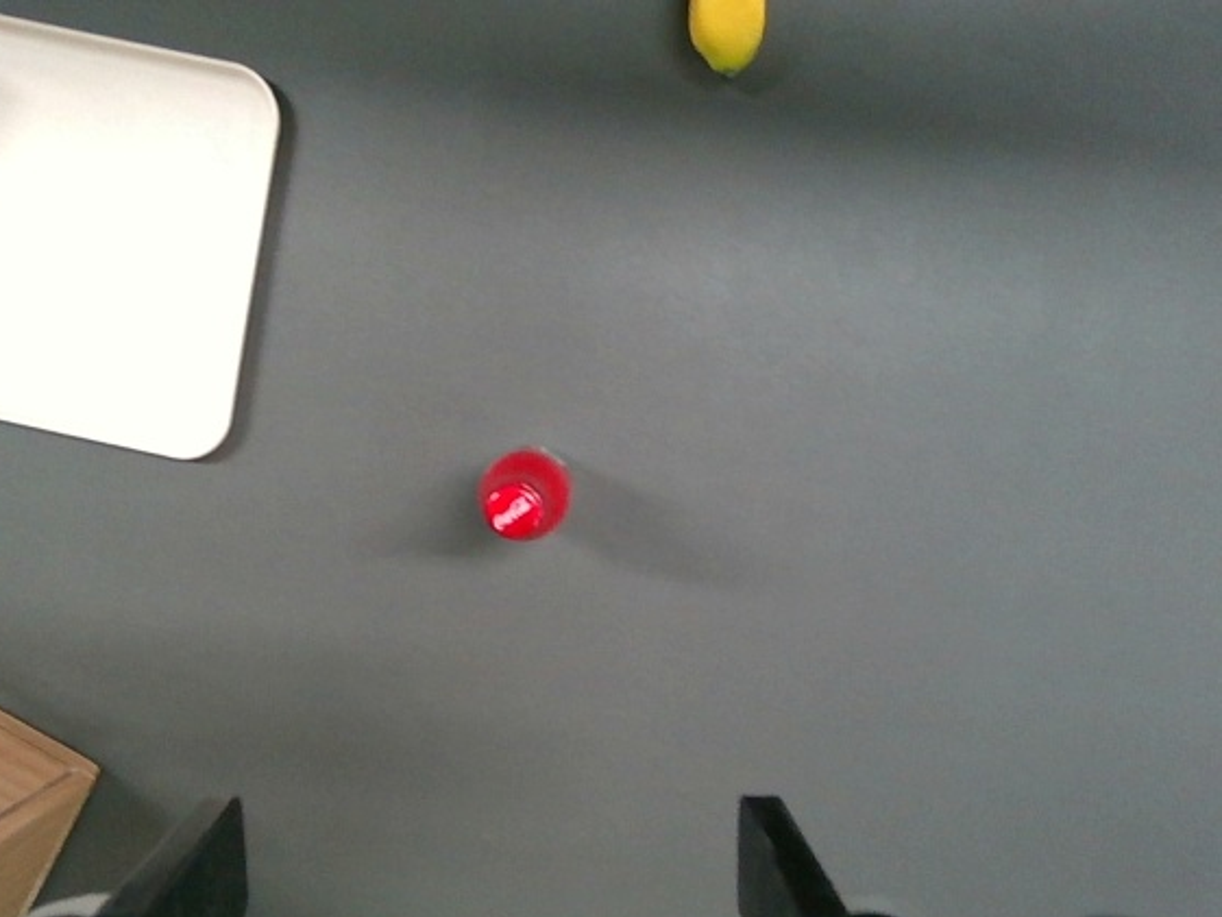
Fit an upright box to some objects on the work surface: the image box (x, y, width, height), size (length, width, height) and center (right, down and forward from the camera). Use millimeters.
1. red bottle: [479, 447, 92, 93]; [48, 46, 132]; [-52, 18, 519] mm

